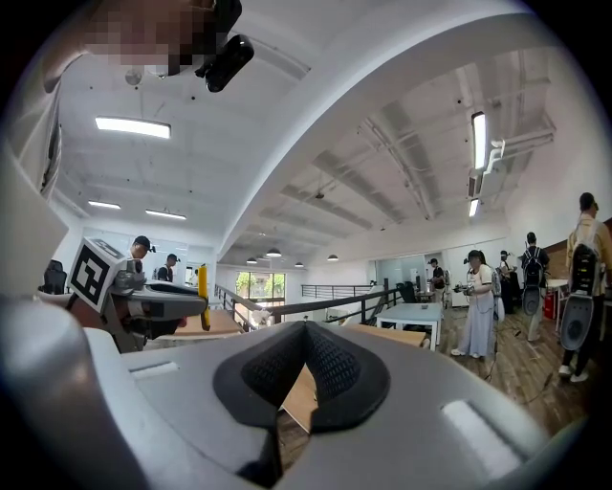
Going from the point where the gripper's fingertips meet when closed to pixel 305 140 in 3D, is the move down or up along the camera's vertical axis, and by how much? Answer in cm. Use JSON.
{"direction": "up", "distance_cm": 80.2}

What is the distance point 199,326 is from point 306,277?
24.517 ft

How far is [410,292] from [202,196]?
6.461m

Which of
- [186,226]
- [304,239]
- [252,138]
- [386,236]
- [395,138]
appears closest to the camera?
[395,138]

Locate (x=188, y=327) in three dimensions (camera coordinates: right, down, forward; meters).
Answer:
(-1.148, 0.789, 1.076)

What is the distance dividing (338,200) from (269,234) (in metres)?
3.391

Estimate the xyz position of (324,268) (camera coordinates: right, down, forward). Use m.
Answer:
(1.026, 1.180, 7.931)

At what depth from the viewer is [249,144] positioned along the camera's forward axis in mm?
2388

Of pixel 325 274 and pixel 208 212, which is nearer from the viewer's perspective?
pixel 208 212

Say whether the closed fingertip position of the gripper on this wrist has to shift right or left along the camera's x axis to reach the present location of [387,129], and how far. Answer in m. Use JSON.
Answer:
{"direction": "right", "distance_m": 1.327}

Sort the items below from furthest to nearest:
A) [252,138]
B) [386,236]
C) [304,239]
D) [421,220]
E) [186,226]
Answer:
[304,239], [386,236], [421,220], [186,226], [252,138]

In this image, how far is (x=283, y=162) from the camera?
107.9cm

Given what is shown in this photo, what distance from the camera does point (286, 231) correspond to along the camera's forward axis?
6.604 m

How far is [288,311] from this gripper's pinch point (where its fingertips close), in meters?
1.304

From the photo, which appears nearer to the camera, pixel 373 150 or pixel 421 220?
pixel 373 150

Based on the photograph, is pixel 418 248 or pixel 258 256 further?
pixel 258 256

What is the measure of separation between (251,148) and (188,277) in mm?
6736

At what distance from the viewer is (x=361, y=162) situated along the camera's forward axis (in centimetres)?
214.9

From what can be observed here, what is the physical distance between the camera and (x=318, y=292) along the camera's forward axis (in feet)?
25.061

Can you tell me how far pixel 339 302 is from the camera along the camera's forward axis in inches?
66.83

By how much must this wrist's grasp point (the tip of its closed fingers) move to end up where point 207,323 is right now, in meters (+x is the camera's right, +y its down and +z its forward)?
(-0.144, 0.064, 0.073)

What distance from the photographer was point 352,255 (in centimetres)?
704.0

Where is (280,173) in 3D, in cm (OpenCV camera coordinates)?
(-23.0, -66.5, 121.4)

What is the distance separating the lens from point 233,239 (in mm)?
3267

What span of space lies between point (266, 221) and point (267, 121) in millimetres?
4006

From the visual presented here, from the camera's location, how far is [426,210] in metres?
3.987

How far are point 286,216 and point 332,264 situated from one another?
383.1 cm
